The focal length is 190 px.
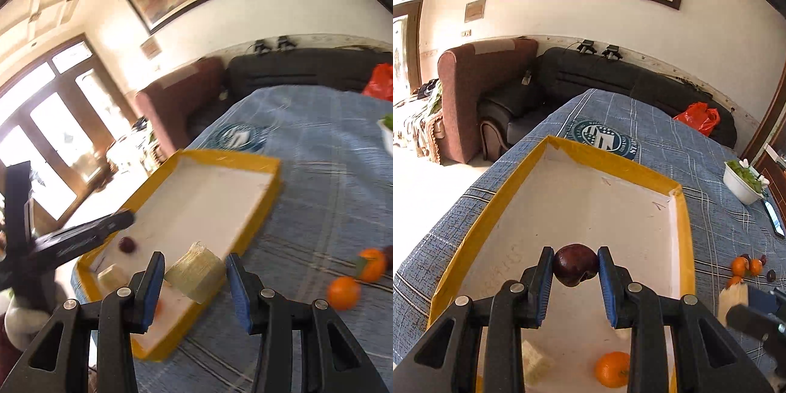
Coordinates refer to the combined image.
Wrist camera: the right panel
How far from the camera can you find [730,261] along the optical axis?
24.7cm

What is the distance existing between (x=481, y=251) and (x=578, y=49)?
1.68m

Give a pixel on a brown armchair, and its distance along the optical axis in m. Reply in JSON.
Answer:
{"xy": [470, 90], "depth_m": 0.861}

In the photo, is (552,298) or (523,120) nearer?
(552,298)

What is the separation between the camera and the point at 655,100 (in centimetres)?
125.1

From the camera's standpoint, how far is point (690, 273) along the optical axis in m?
0.17

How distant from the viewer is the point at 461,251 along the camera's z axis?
12.5cm

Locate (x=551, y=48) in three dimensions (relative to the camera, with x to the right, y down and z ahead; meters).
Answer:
(-0.291, -1.277, 1.195)

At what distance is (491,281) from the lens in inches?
5.81

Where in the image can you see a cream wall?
[607, 21]

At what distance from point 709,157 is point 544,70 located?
4.489ft

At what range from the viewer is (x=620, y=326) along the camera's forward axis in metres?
0.06

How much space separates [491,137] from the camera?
3.764 ft

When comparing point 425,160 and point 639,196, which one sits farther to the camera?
point 425,160

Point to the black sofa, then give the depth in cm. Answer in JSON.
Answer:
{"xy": [592, 78], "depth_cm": 123.6}

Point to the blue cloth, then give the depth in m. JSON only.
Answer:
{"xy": [682, 145], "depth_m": 0.489}

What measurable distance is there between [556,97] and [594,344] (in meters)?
1.51

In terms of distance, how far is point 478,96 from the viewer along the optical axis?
949 mm

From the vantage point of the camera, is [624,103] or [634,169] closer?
[634,169]

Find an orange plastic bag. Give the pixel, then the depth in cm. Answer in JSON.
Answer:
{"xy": [699, 116], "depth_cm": 93.0}

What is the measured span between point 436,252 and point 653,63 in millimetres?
1797

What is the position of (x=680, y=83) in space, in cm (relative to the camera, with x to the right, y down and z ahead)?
(78.6, -96.0, 122.8)

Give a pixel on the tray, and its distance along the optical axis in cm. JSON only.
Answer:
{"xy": [682, 224], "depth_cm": 23.2}
